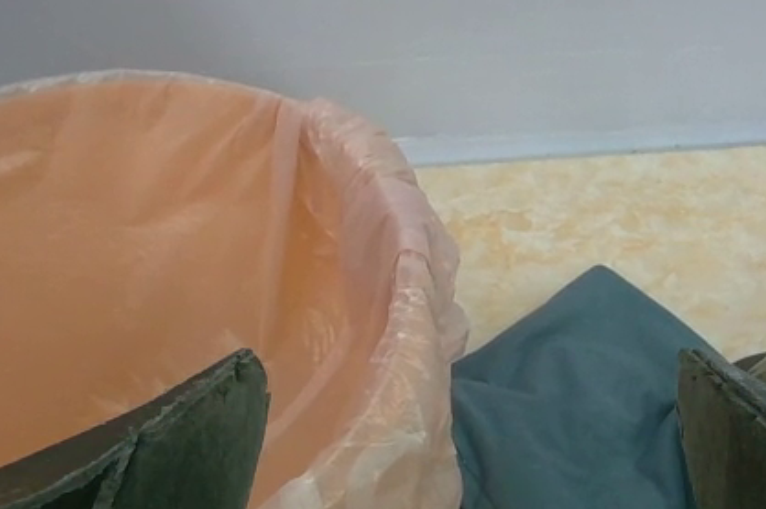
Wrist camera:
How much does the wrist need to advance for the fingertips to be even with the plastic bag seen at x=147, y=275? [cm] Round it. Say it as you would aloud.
Fourteen centimetres
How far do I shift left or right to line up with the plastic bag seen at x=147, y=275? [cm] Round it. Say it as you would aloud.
Left by sixteen centimetres
